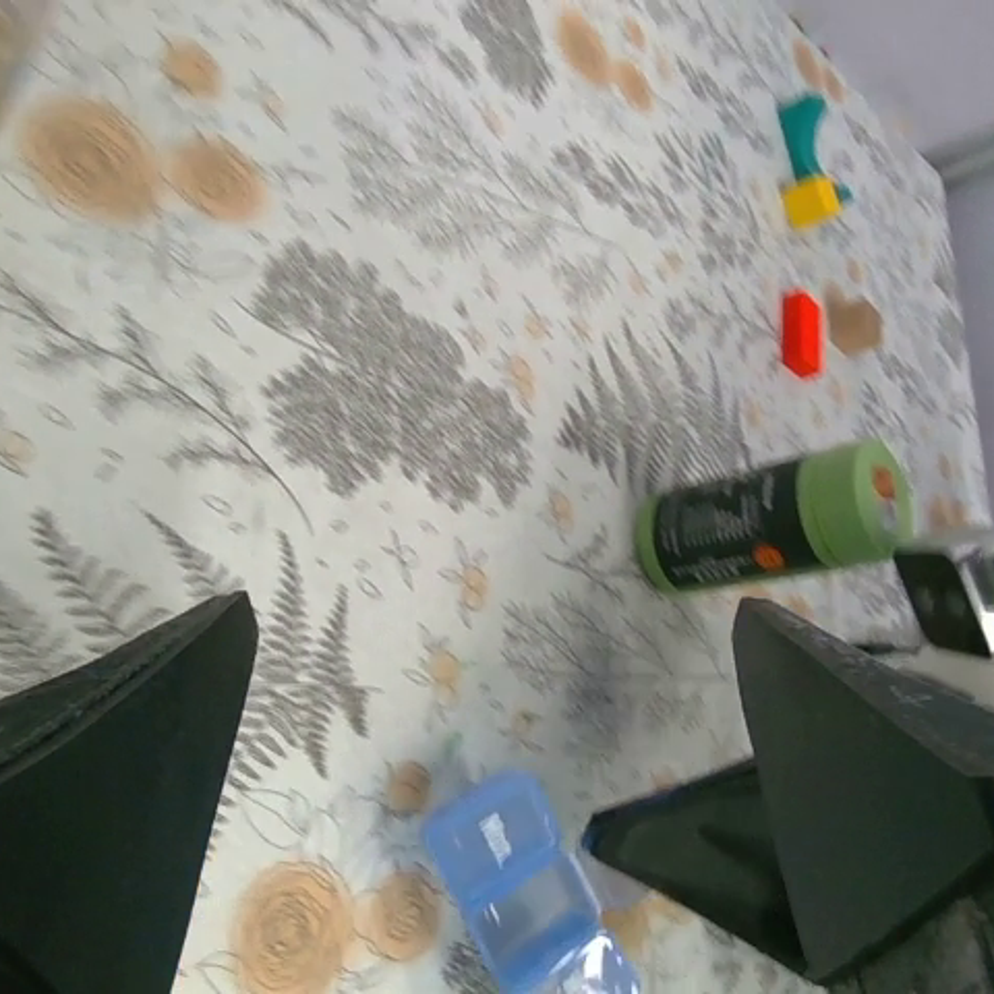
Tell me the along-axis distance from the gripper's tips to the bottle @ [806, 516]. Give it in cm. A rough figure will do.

14 centimeters

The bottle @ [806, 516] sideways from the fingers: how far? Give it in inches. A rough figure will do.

right: 5 inches

